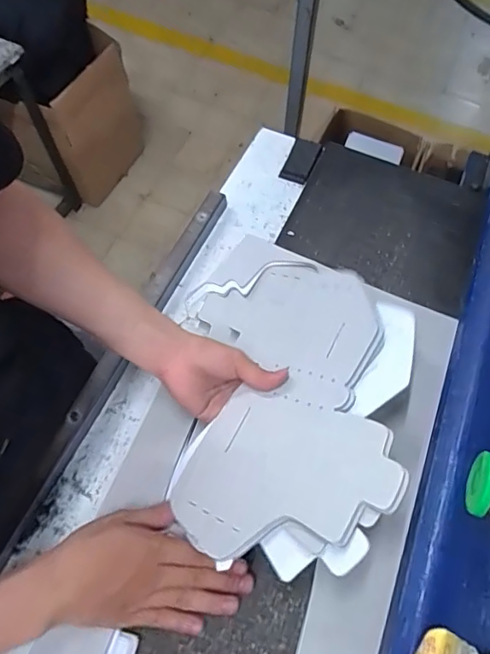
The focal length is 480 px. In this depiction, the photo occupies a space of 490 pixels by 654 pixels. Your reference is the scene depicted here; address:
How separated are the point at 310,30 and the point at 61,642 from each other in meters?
0.874

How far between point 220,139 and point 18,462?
1.788m

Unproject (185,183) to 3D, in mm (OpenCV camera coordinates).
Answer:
(-237, -596, 1910)

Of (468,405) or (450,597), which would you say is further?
(468,405)

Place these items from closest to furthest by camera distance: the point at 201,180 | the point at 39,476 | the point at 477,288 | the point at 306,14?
the point at 477,288 → the point at 39,476 → the point at 306,14 → the point at 201,180

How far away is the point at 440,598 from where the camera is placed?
396mm

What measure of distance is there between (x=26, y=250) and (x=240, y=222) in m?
0.320

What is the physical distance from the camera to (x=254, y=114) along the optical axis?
1976mm

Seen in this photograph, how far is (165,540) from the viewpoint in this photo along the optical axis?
48.8cm

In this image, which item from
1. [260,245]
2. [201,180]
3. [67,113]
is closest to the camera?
[260,245]

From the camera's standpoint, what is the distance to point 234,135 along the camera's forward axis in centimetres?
198.7

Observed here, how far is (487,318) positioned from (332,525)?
248mm

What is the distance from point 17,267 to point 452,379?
0.430 meters

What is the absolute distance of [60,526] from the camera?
0.560 meters

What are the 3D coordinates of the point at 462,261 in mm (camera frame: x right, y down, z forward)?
(304, -94, 639)

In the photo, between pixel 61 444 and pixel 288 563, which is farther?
pixel 61 444

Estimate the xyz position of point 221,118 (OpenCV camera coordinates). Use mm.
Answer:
(-102, -936, 2017)

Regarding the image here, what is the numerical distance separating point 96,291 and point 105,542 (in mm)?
223

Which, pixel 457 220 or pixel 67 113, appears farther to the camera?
pixel 67 113

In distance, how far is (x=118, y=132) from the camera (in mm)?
1565

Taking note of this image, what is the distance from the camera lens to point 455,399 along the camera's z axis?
463 mm

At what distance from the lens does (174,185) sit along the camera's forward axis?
190.0cm

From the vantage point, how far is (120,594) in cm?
46.6
